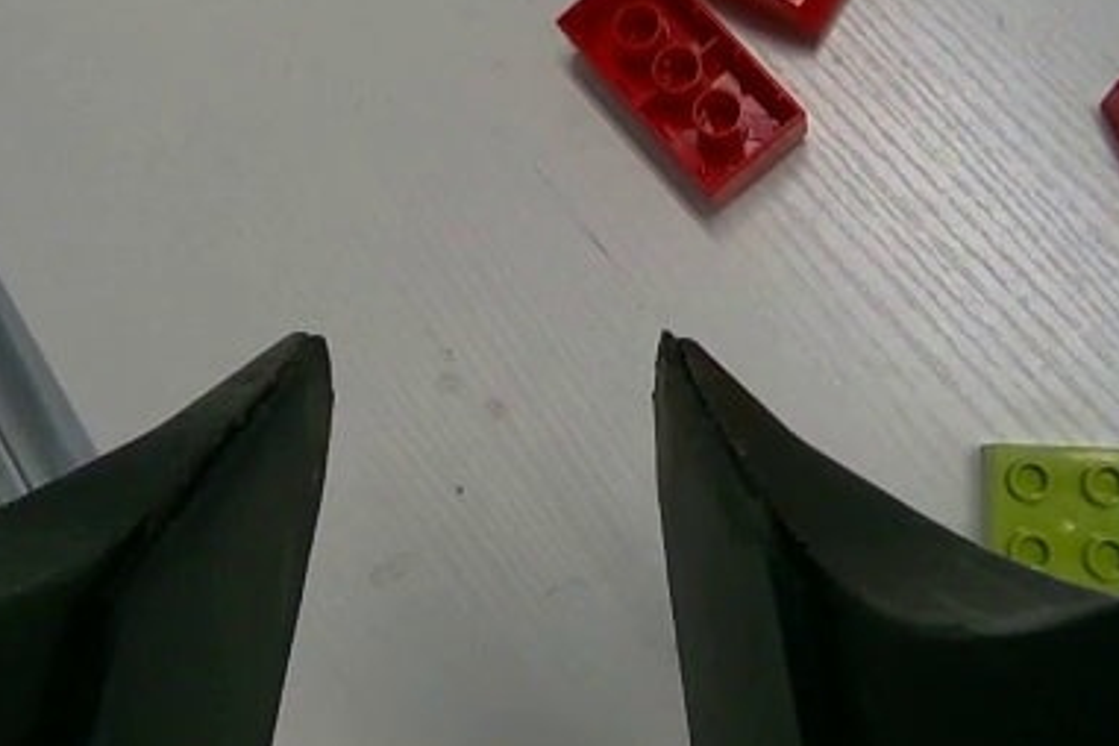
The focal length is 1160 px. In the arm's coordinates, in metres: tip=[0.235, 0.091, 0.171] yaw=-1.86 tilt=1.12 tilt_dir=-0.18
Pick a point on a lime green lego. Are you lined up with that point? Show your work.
Lime green lego: at (1061, 500)
Going straight down, the gripper lands at: (652, 432)
Gap right in the picture ~ 0.096 m
Gap up in the picture ~ -0.017 m
Picture right, in the arm's axes = (cos(yaw), sin(yaw)) = (cos(-1.86), sin(-1.86)) = (-0.285, -0.958)
Picture up, in the arm's axes = (-sin(yaw), cos(yaw)) = (0.958, -0.285)
Move = gap right * picture right + gap up * picture up = 0.096 * (-0.285, -0.958) + (-0.017) * (0.958, -0.285) = (-0.044, -0.087) m
Goal = tip + move = (0.235, 0.091) + (-0.044, -0.087) = (0.191, 0.004) m
Length of the move = sqrt((-0.044)**2 + (-0.087)**2) = 0.097 m
Lined up (within 0.02 m)? 0.097 >= 0.02, so no
